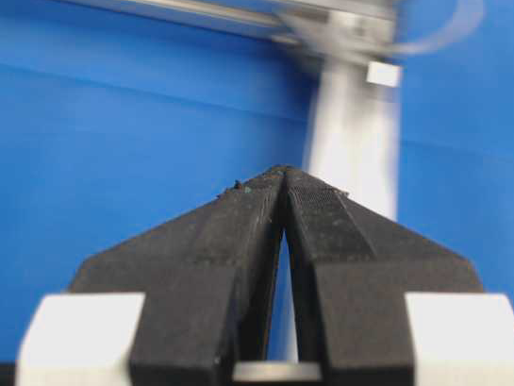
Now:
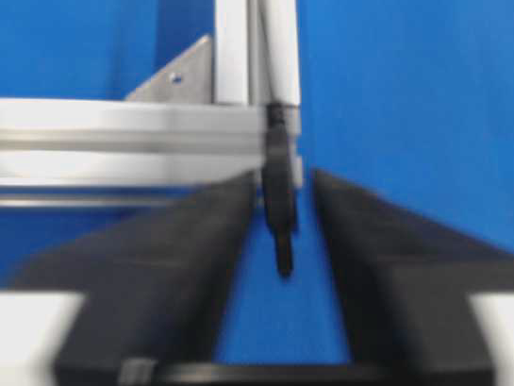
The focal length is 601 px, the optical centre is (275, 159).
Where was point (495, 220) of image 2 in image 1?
out of view
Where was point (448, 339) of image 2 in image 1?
on the gripper
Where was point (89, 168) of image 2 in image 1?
out of view
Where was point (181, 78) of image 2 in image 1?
out of view
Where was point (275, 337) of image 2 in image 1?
out of view
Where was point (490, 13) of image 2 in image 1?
out of view
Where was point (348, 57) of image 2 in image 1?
out of view
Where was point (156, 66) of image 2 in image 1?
out of view
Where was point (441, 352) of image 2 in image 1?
on the gripper
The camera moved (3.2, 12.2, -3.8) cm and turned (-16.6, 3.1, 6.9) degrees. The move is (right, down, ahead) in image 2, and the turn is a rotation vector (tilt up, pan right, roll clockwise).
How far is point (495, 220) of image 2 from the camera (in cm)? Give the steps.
Match in image 1: out of view, so can't triangulate
Depth ≈ 23.6 cm
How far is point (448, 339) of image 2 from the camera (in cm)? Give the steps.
Match in image 1: it moves with the camera, so can't triangulate
Depth ≈ 6.3 cm
